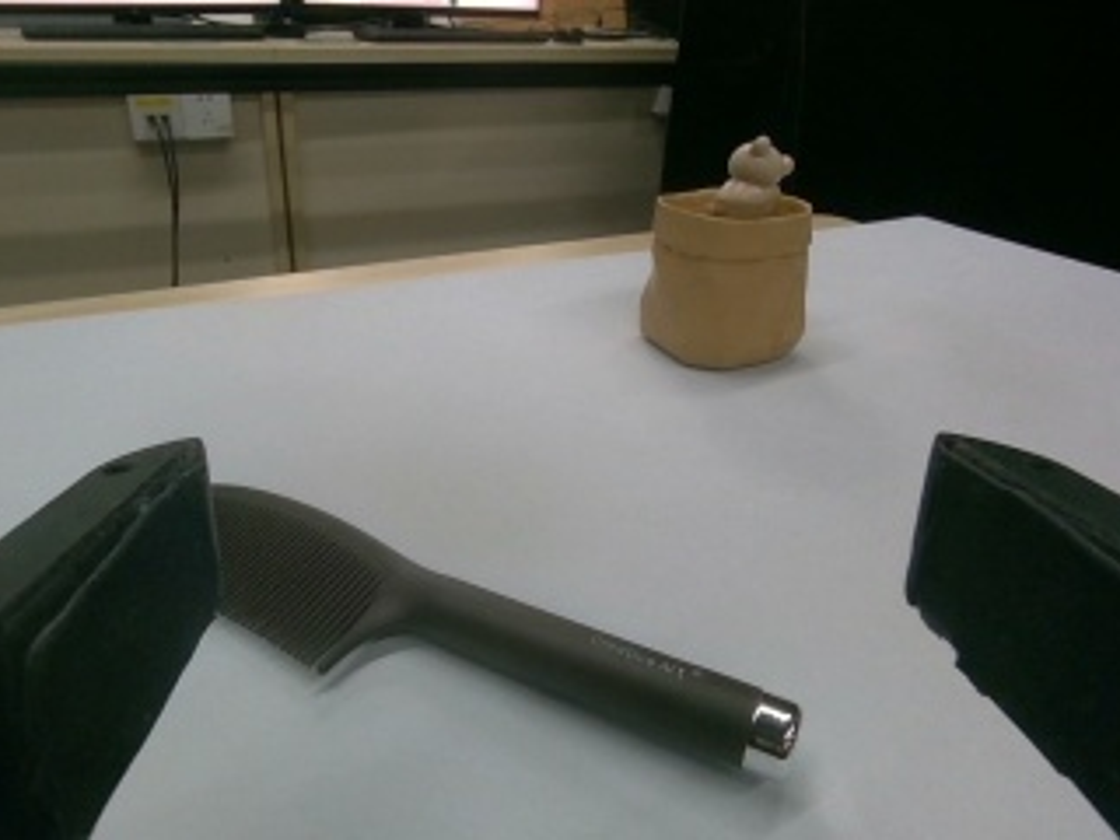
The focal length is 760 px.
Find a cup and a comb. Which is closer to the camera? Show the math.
Cup: pixel (729, 274), depth ≈ 36.1 cm
Comb: pixel (481, 631), depth ≈ 21.0 cm
Compare the depths: 21.0 < 36.1
Closer to the camera: comb
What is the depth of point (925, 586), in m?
0.089
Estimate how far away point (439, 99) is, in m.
1.543
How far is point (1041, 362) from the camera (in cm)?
41.4
